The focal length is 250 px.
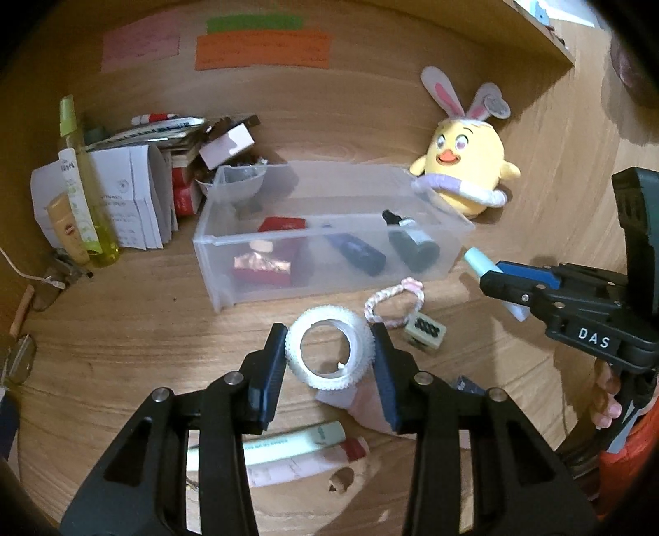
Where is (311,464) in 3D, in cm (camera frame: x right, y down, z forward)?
(-1.0, 11.5, 11.5)

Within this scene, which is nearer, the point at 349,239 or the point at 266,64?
the point at 349,239

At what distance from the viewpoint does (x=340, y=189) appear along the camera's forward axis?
336 millimetres

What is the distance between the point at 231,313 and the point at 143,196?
16.5 cm

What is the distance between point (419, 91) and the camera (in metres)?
0.36

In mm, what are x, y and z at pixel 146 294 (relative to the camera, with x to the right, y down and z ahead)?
(-190, 29, 211)

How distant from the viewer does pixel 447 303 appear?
0.25 metres

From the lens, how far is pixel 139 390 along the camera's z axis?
13.9 cm

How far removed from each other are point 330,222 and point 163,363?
0.867 ft

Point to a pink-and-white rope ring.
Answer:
(391, 301)

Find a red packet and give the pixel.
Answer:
(284, 225)

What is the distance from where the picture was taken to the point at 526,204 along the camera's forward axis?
0.34 metres

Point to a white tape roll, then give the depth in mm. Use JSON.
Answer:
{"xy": [330, 355], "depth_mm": 192}

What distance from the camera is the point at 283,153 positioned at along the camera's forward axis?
0.39 m

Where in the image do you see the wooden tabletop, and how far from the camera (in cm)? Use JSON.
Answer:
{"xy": [124, 330], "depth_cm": 17.5}

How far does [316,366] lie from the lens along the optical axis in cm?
18.4

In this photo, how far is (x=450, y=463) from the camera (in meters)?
0.04

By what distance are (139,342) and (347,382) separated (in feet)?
0.63

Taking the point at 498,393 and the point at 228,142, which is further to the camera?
the point at 228,142

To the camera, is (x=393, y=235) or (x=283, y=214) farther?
(x=283, y=214)

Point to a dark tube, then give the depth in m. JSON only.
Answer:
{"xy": [358, 252], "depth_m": 0.212}

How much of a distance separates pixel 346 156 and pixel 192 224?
28.3cm

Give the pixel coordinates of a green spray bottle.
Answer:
(78,173)
